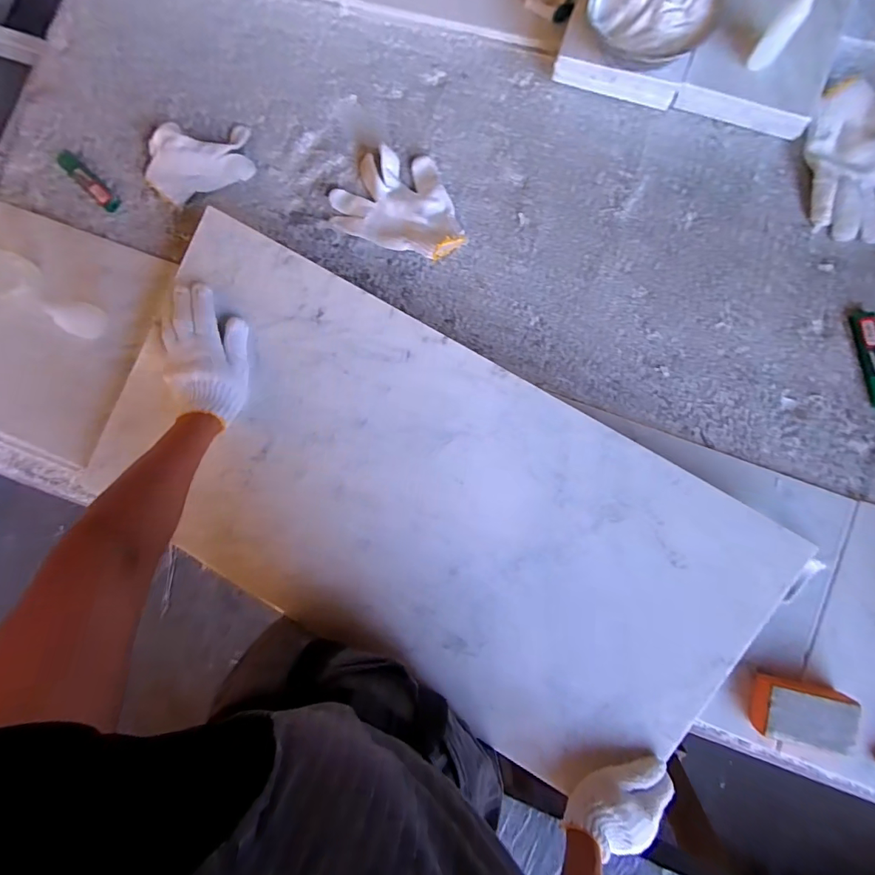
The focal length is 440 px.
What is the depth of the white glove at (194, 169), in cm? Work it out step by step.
Edge pixels: (145, 169), (256, 169)
Actual size ~ 15.3 cm
Apparent size = 256 - 145 = 111 px
Distance = focal length * actual size / apparent size = 440 * 15.3 / 111 = 60.6 cm
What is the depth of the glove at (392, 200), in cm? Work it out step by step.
Edge pixels: (328, 196), (464, 233)
Actual size ~ 18.7 cm
Apparent size = sqrt((464 - 328)**2 + (233 - 196)**2) = 141 px
Distance = focal length * actual size / apparent size = 440 * 18.7 / 141 = 58.4 cm
